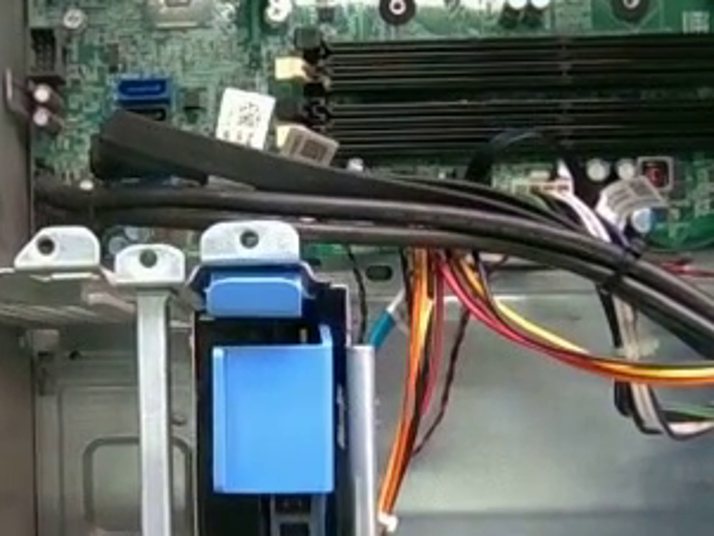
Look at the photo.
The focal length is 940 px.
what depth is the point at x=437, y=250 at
That's 25 cm.
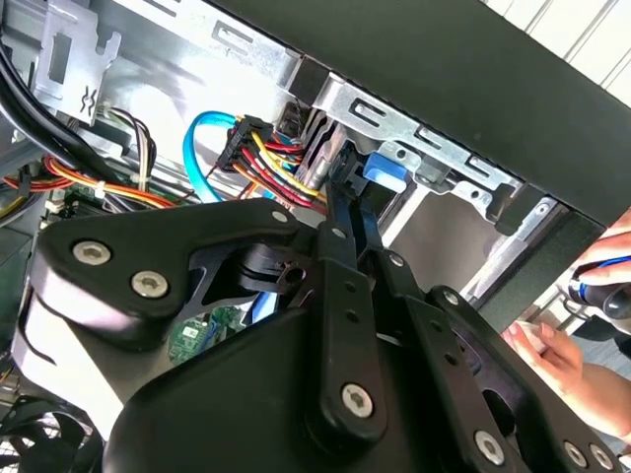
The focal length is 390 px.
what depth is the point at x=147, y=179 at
That's 24 cm.
